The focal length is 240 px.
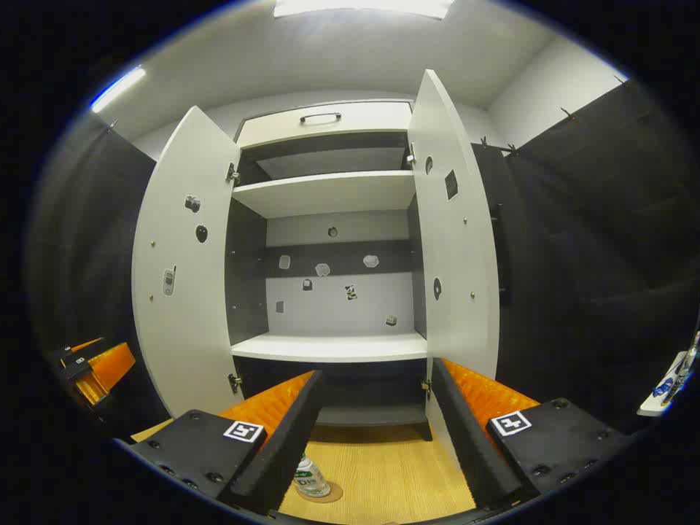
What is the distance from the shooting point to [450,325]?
1.114 feet

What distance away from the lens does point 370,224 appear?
0.84 metres

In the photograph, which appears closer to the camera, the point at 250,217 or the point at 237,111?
the point at 250,217

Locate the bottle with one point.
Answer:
[310,477]

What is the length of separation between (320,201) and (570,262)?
1.11 meters

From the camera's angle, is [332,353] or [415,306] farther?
[415,306]

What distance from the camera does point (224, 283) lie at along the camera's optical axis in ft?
1.77

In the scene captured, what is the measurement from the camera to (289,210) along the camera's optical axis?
2.517 ft

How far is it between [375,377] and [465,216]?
751 millimetres

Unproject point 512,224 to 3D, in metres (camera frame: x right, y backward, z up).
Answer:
(0.803, -0.941, 0.224)

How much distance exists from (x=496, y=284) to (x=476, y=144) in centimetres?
125.4

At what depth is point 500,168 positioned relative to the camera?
3.245ft

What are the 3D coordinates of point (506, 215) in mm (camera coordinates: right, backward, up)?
(770, -950, 274)

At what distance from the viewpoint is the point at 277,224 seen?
0.86 metres

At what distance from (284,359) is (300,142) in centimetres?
66.7

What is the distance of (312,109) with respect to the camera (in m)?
0.56

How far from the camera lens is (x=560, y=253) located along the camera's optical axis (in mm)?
763

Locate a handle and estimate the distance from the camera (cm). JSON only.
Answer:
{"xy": [321, 117], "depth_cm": 55.7}

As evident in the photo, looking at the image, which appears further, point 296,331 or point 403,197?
point 296,331
